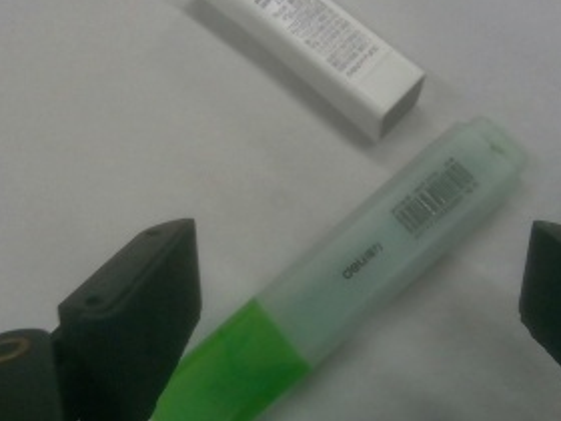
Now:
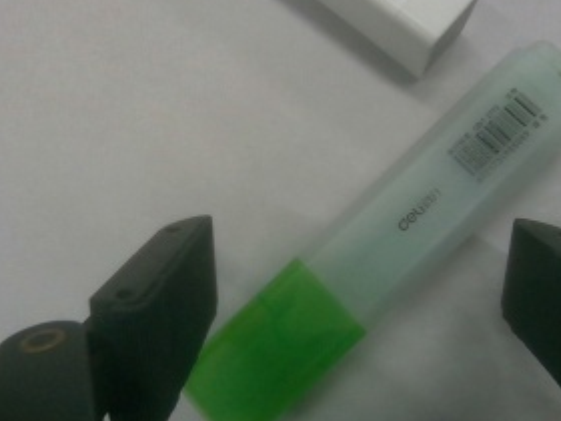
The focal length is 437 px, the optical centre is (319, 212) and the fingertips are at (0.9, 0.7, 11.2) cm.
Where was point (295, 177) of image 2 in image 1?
[262, 223]
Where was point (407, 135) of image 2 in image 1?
[364, 192]
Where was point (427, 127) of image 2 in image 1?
[378, 186]
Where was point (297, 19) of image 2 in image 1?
[275, 85]
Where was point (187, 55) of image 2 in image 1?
[176, 112]
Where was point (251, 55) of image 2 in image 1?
[232, 115]
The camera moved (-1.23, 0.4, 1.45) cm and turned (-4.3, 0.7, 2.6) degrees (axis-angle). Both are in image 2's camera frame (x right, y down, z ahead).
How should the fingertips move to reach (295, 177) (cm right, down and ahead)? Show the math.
In image 1: (262, 223)
Lens distortion: small
Corrected for the turn = (262, 223) rotated by (4.3, -0.7, -2.6) degrees = (256, 193)
Disparity in x = 256 - 295 = -39 px
Pixels from centre = 256 - 319 = -63 px
Depth = (focal length * move right - pixels from centre * move ahead) / disparity = (437 * (-1.23) - (-63) * 1.45) / (-39) = (-537.51 - (-91.35)) / (-39) = -446.16 / (-39) = 11.4 cm
Right of the camera = (x - centre x) * depth / focal length = (295 - 319) * 11.4 / 437 = -0.6 cm
Down from the camera = (y - centre y) * depth / focal length = (177 - 212) * 11.4 / 437 = -0.9 cm
From the fingertips = (right, down, depth) - fingertips = (-0.6, -0.9, 11.4) - (0.9, 0.7, 11.2) = (-1.5, -1.6, 0.2) cm
Between the fingers? maybe
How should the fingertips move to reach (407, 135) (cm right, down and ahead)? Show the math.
In image 1: (364, 192)
Lens distortion: small
Corrected for the turn = (364, 192) rotated by (4.3, -0.7, -2.6) degrees = (357, 157)
Disparity in x = 357 - 407 = -50 px
Pixels from centre = 357 - 319 = 38 px
Depth = (focal length * move right - pixels from centre * move ahead) / disparity = (437 * (-1.23) - 38 * 1.45) / (-50) = (-537.51 - 55.1) / (-50) = -592.61 / (-50) = 11.9 cm
Right of the camera = (x - centre x) * depth / focal length = (407 - 319) * 11.9 / 437 = 2.4 cm
Down from the camera = (y - centre y) * depth / focal length = (135 - 212) * 11.9 / 437 = -2.1 cm
From the fingertips = (right, down, depth) - fingertips = (2.4, -2.1, 11.9) - (0.9, 0.7, 11.2) = (1.5, -2.8, 0.7) cm
Between the fingers? no
